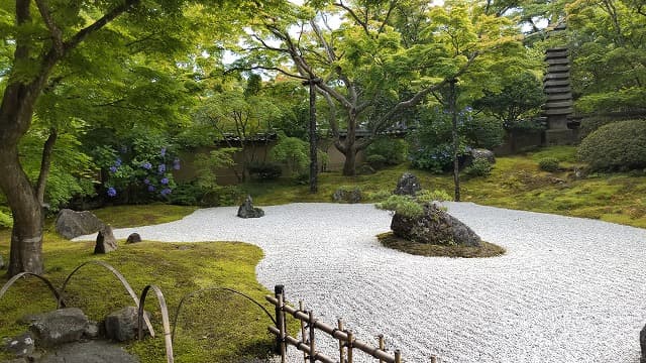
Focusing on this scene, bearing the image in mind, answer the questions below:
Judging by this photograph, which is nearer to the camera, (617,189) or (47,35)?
(47,35)

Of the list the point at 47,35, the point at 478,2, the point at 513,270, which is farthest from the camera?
the point at 478,2

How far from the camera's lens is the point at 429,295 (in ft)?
15.4

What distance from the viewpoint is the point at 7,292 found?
396 cm

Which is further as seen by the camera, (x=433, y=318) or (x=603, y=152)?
(x=603, y=152)

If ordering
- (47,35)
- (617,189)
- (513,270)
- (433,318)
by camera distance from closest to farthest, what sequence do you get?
(47,35) < (433,318) < (513,270) < (617,189)

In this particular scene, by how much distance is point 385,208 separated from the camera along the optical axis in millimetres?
7164

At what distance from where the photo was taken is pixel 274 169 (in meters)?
15.6

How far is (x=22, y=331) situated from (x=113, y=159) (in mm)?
9234

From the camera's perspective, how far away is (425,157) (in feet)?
50.1

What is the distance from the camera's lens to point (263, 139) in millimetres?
16391

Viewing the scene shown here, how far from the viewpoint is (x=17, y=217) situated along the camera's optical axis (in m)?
4.13

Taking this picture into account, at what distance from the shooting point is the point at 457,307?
14.3ft

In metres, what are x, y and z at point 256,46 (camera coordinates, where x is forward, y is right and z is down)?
(12.52, -1.96, -4.00)

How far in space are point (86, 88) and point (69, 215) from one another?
5575mm

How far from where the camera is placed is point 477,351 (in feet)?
11.3

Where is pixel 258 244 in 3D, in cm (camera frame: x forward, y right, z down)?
(748, -114, 112)

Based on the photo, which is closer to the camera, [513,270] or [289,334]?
[289,334]

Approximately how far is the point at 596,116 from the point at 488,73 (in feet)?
18.1

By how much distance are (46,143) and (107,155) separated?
7420 millimetres

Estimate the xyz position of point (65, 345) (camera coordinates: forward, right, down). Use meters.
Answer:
(3.33, -2.03, 1.29)

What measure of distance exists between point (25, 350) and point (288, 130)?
13.3 meters

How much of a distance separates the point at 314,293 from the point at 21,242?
3049mm
